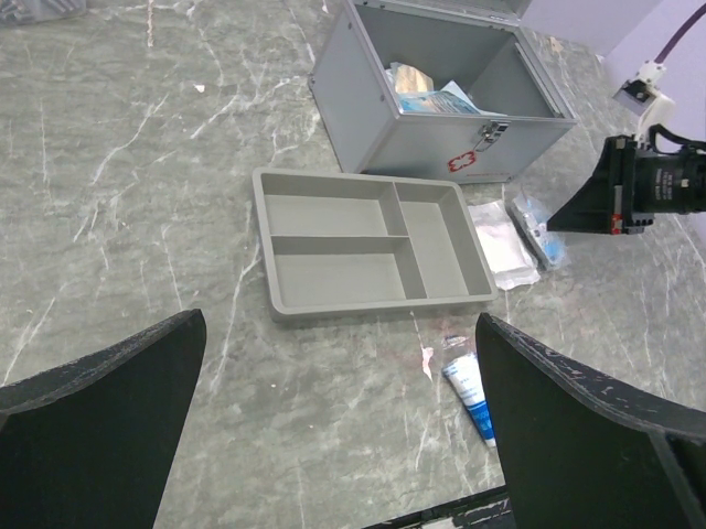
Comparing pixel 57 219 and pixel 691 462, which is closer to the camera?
pixel 691 462

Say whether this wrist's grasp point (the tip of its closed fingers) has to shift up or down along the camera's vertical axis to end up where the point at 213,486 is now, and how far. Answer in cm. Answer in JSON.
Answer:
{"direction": "down", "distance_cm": 13.8}

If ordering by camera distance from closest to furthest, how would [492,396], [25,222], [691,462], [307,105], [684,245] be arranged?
1. [691,462]
2. [492,396]
3. [25,222]
4. [307,105]
5. [684,245]

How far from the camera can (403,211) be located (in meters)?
0.53

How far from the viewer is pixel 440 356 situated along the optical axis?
460 mm

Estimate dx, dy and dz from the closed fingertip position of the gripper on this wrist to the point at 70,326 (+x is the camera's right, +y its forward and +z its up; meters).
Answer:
(-0.200, 0.195, -0.027)

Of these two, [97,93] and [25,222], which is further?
[97,93]

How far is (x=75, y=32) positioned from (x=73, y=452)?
0.51m

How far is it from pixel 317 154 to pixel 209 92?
0.421ft

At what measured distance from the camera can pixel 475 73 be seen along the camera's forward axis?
64.0 cm

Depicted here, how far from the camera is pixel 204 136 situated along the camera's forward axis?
467mm

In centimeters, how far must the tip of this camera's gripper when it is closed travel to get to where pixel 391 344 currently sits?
30.3

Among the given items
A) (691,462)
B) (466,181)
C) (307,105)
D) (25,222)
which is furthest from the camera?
(466,181)

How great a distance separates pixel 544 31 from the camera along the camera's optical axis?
0.89 meters

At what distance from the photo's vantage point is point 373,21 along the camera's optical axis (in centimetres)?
51.2

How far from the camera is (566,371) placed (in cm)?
9.4

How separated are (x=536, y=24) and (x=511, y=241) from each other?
54.5cm

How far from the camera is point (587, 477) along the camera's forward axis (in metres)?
0.08

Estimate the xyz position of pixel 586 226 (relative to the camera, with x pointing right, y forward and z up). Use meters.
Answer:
(0.258, 0.521, 0.042)

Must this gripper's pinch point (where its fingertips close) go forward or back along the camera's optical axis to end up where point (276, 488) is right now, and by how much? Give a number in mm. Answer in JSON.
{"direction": "forward", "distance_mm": 200}

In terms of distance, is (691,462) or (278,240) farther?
(278,240)

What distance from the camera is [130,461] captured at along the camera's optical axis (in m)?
0.10

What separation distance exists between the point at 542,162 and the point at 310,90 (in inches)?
13.90

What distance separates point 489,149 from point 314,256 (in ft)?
0.76

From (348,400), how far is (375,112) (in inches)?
10.43

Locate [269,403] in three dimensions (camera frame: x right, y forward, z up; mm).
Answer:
(-66, 375, -110)

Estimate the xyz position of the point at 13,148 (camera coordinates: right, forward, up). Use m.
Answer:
(-0.276, 0.388, 0.095)
